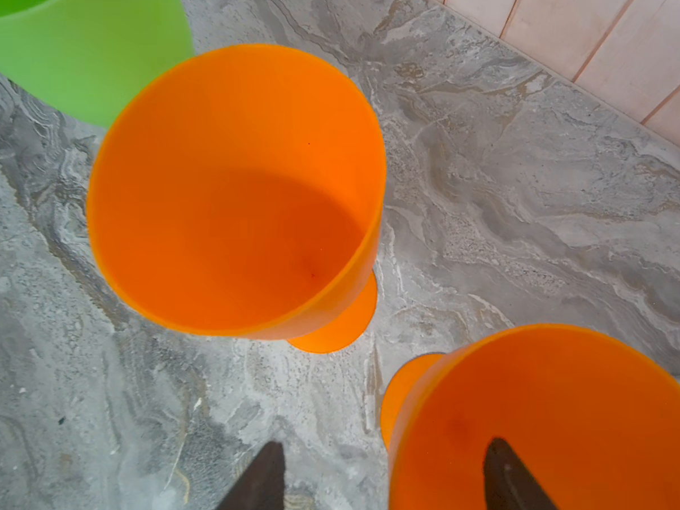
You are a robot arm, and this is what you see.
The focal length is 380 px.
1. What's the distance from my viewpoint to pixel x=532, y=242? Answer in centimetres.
Looks like 26.5 centimetres.
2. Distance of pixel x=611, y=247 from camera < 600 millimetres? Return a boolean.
True
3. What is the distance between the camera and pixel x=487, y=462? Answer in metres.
Somewhere near 0.090 metres.
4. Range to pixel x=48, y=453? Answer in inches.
Roughly 10.1 inches.
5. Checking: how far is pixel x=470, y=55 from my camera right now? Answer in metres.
Close to 0.310 metres.
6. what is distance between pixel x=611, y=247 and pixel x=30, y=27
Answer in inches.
My estimate is 13.1 inches.
